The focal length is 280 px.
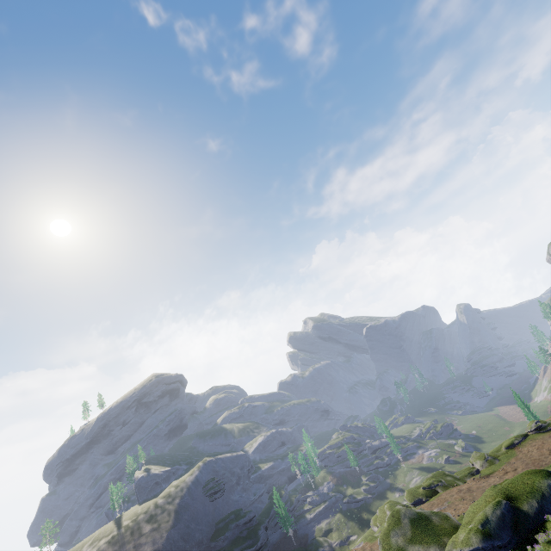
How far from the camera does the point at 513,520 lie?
1010 inches

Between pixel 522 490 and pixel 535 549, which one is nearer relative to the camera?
pixel 535 549

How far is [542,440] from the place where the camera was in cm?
5212

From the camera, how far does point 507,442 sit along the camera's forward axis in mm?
55062

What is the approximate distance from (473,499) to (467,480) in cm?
866

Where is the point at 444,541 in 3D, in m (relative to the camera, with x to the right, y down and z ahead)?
(17.63, 27.67, 28.70)

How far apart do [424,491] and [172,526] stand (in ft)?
236

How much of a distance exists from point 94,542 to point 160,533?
1915cm

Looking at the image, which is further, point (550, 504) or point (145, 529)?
point (145, 529)

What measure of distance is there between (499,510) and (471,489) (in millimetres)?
25040

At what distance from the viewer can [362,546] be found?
43.0m

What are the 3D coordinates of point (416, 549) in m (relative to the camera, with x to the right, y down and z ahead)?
(14.74, 28.71, 28.84)

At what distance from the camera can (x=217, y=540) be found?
3105 inches

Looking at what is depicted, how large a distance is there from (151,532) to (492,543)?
294ft

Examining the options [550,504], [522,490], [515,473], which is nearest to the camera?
[550,504]

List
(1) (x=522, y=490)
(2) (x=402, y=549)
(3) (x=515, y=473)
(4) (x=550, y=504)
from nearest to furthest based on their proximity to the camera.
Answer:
(4) (x=550, y=504) → (1) (x=522, y=490) → (2) (x=402, y=549) → (3) (x=515, y=473)

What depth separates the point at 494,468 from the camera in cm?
5000

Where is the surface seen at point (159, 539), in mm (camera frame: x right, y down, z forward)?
(-31812, 72494, 75688)

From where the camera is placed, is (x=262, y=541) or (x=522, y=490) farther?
(x=262, y=541)

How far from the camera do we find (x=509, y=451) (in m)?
53.5

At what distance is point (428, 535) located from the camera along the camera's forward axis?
97.3 ft

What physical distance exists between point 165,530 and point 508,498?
8931 cm

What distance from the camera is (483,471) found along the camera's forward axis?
51000 millimetres
